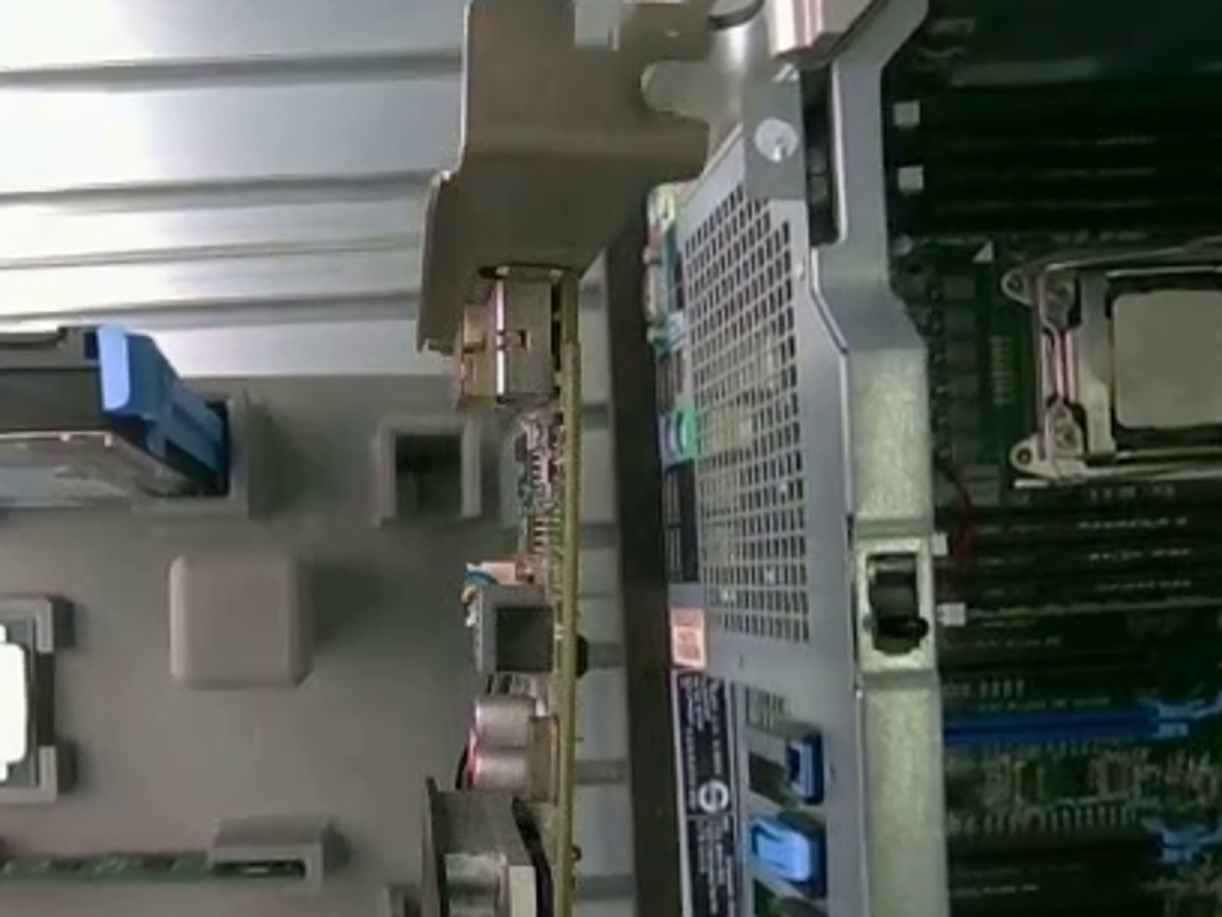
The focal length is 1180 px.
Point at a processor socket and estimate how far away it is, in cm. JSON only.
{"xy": [1163, 346], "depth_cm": 37.6}
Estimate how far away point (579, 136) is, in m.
0.112
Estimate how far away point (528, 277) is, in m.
0.135
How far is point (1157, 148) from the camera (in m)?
0.378
